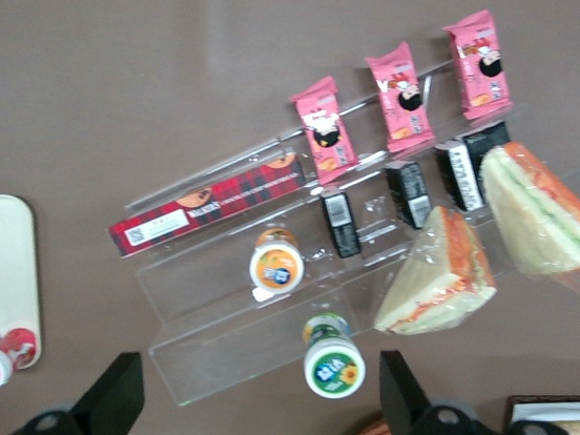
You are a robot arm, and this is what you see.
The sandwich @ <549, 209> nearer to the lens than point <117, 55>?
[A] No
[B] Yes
B
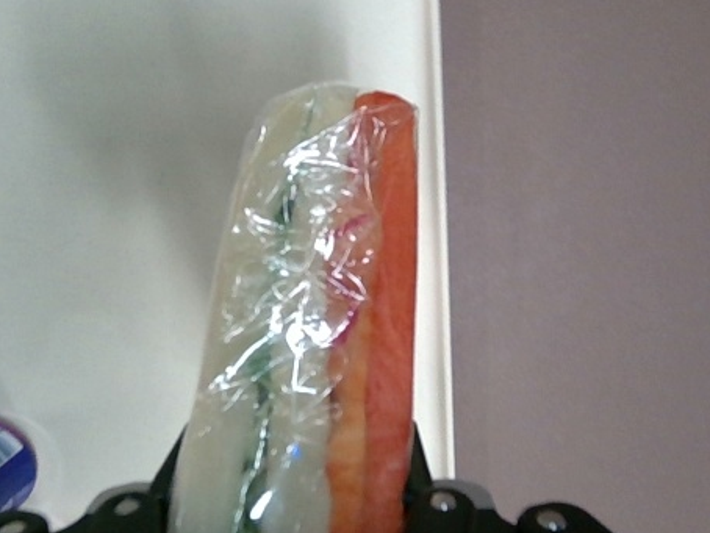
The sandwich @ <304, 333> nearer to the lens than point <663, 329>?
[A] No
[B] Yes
B
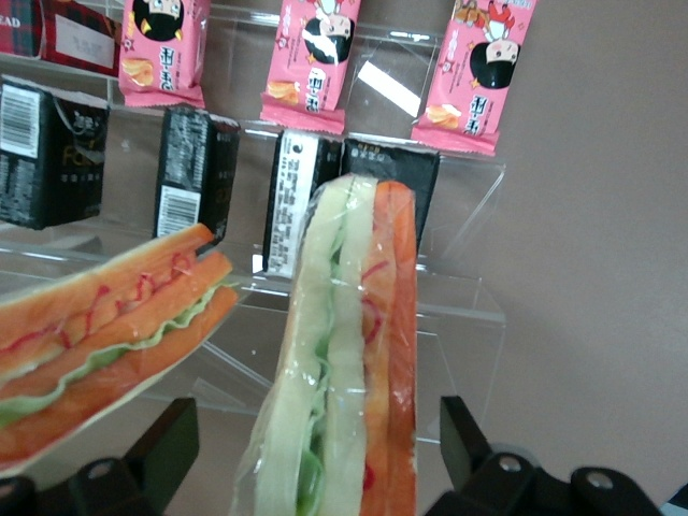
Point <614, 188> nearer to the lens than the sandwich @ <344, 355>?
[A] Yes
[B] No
B
